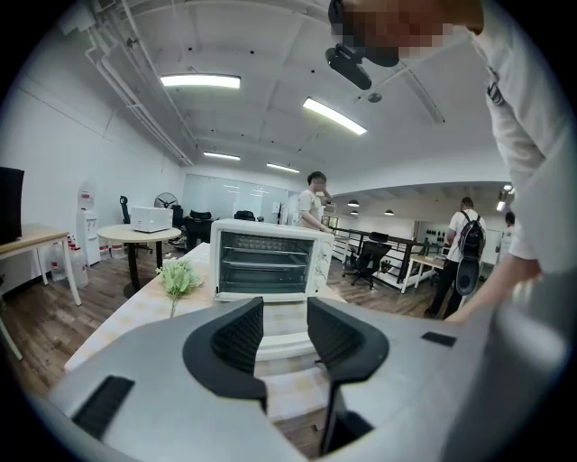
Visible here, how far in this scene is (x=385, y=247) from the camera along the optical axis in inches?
81.03

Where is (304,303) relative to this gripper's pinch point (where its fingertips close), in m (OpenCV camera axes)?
(0.056, 0.219, 0.376)

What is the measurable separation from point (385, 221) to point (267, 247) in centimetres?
514.6

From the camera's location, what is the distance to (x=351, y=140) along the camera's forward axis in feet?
10.815

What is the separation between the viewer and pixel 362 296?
79.01 inches

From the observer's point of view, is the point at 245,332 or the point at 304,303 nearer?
the point at 245,332

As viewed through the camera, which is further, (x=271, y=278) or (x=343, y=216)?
(x=343, y=216)

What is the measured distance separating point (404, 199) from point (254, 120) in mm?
5253

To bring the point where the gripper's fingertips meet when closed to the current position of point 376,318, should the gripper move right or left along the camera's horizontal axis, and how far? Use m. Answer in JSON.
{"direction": "right", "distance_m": 0.042}

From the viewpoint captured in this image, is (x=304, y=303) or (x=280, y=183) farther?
(x=280, y=183)

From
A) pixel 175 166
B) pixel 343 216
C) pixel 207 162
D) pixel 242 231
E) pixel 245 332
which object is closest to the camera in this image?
pixel 245 332

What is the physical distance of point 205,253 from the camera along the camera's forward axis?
88.3 centimetres

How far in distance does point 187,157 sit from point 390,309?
22.180ft

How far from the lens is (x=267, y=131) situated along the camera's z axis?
367.8 cm

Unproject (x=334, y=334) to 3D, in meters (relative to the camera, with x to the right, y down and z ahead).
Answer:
(0.030, 0.064, 0.072)

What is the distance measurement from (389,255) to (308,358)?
12.332ft

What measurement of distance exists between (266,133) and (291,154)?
4.747 ft

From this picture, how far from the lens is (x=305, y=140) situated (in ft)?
12.775

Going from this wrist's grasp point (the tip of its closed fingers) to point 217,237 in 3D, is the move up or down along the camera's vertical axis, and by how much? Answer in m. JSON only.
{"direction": "up", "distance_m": 0.038}

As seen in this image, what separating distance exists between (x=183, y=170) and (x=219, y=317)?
637.1cm

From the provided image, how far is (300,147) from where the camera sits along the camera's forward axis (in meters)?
4.372

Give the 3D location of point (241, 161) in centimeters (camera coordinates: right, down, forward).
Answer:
(-190.8, -295.4, 507.1)

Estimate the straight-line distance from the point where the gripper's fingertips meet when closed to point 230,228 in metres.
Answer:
0.343

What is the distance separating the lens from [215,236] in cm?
38.1

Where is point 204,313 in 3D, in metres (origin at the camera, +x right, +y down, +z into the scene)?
(-0.056, 0.055, 0.076)

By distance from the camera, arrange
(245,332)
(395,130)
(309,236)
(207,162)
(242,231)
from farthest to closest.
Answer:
(207,162)
(395,130)
(309,236)
(242,231)
(245,332)

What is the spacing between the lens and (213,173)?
477.1 cm
